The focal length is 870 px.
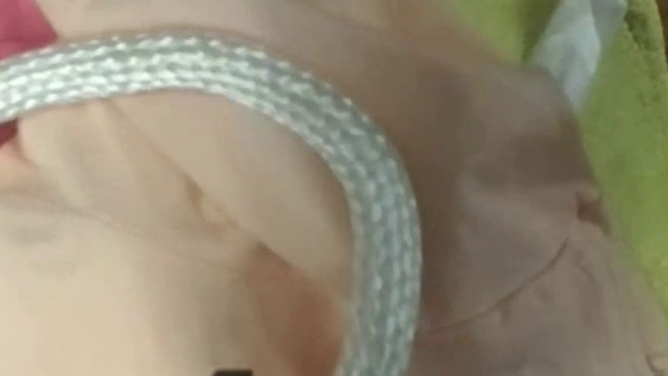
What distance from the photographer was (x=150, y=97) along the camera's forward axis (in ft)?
0.662

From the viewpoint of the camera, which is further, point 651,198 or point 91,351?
point 651,198

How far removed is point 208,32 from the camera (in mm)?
196

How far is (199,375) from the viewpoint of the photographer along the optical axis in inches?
7.66

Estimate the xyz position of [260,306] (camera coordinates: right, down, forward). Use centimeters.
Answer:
(-1.7, 2.8, 20.0)

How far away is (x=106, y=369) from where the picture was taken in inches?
7.61

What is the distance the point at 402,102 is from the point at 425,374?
59 mm

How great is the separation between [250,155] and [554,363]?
8.2 centimetres

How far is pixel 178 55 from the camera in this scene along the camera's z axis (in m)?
0.197

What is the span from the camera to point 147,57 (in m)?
0.199

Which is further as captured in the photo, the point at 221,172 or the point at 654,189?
the point at 654,189

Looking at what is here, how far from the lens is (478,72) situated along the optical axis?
186 millimetres

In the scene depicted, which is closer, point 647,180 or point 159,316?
point 159,316

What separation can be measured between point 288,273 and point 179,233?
0.027 meters

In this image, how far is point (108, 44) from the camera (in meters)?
0.202

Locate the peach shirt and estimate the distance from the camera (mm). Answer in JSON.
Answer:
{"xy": [125, 279], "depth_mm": 194}

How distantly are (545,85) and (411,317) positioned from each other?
0.056m

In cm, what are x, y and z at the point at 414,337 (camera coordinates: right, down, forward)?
(1.7, 3.2, 18.6)
